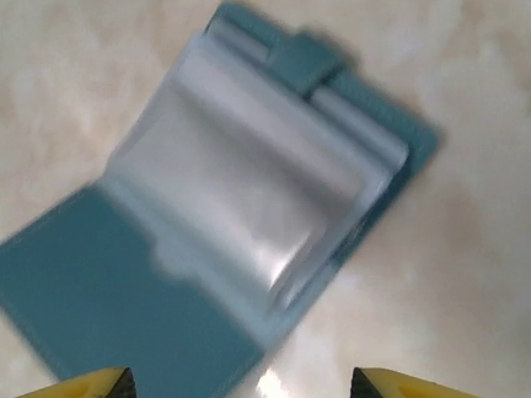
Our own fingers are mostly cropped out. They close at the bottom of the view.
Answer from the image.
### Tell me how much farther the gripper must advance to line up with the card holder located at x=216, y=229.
10.4cm

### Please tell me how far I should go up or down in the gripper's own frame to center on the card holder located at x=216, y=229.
down by 2.0cm

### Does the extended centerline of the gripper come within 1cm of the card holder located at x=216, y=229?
no

